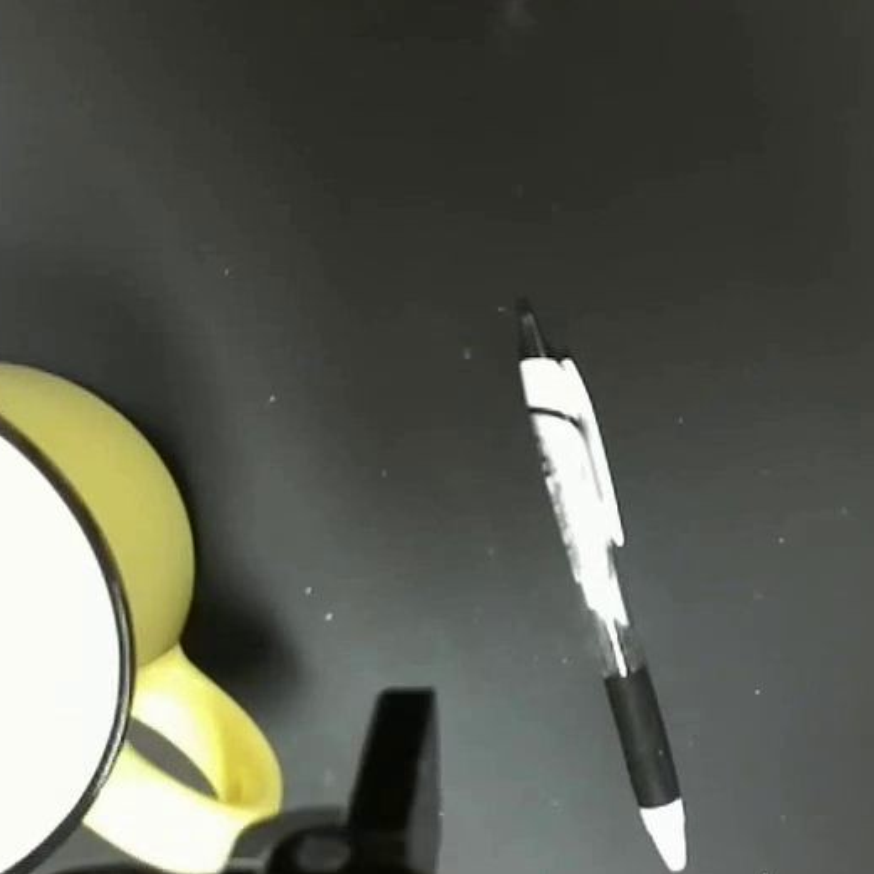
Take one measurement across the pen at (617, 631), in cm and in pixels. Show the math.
Real span ≈ 14.2 cm
Edges: (536, 317), (680, 869)
Span in pixels = √((680 - 536)² + (869 - 317)²) = 570 px
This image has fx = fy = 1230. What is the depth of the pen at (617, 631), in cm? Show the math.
Distance from the camera = focal length · real span / span in pixels = 1230 · 14.2 / 570 = 30.6 cm
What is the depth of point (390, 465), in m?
0.285
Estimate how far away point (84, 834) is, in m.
0.299
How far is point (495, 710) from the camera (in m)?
0.301
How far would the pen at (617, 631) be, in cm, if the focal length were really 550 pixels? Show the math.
Distance from the camera = focal length · real span / span in pixels = 550 · 14.2 / 570 = 13.7 cm
